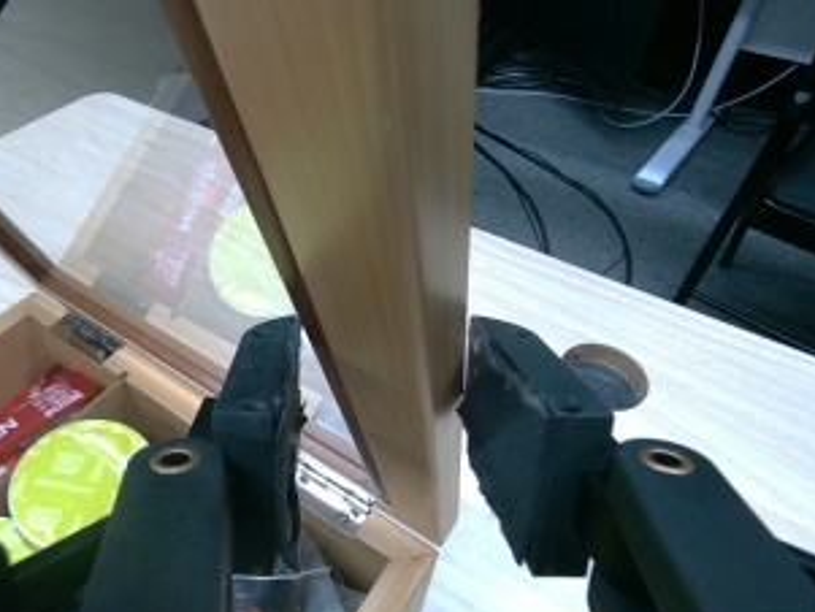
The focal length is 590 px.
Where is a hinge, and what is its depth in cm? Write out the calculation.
Location: (339, 502)
Endpoints: (315, 514), (339, 478)
Apparent size = √((339 − 315)² + (514 − 478)²) = 43 px
Real size ≈ 1.6 cm
Depth = focal length × real size / apparent size = 590 × 1.6 / 43 = 22.0 cm
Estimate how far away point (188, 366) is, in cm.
25.2
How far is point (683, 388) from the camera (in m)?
0.337
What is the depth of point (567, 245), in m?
1.378
